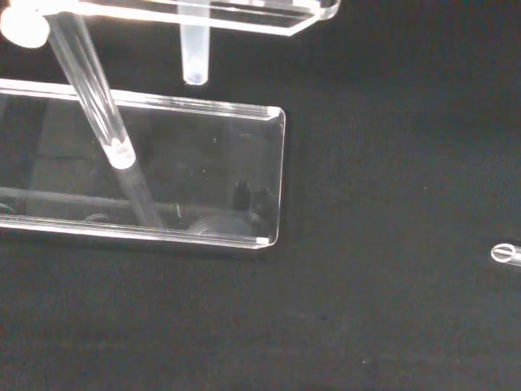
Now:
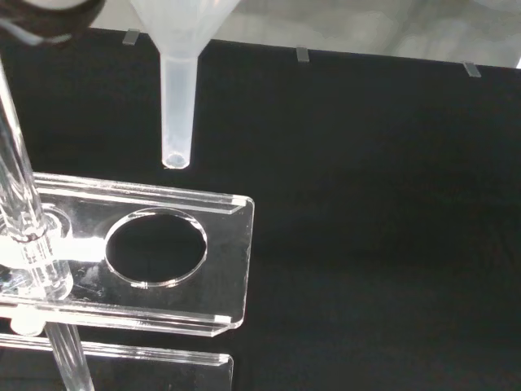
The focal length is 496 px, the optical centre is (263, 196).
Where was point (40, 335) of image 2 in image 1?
[60, 82]
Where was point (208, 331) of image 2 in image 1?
[284, 26]
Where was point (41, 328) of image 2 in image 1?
[45, 36]
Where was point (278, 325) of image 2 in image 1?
[336, 76]
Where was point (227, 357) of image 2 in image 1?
[278, 110]
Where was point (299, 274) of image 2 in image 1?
[363, 17]
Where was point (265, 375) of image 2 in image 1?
[322, 130]
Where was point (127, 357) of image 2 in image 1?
[163, 108]
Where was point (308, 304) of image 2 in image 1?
[373, 52]
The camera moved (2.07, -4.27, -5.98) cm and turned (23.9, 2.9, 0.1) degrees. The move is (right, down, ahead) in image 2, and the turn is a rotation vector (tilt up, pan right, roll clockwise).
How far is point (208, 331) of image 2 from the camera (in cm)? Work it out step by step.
Same point in image 1: (284, 26)
Lens distortion: small
With the camera's turn undone = (284, 26) rotated by (-23.9, -2.9, -0.1) degrees = (258, 239)
Shift in y = 239 - 331 = -92 px
Pixels from centre = 239 - 196 = 43 px
Depth = (focal length × move down - pixels from centre × move ahead) / shift = (496 × (-4.27) - 43 × (-5.98)) / (-92) = (-2117.92 - (-257.14)) / (-92) = -1860.78 / (-92) = 20.2 cm
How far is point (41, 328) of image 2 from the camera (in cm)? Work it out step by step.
Same point in image 1: (45, 36)
Lens distortion: small
With the camera's turn undone = (45, 36) rotated by (-23.9, -2.9, -0.1) degrees = (24, 248)
Shift in y = 248 - 328 = -80 px
Pixels from centre = 248 - 196 = 52 px
Depth = (focal length × move down - pixels from centre × move ahead) / shift = (496 × (-4.27) - 52 × (-5.98)) / (-80) = (-2117.92 - (-310.96)) / (-80) = -1806.96 / (-80) = 22.6 cm
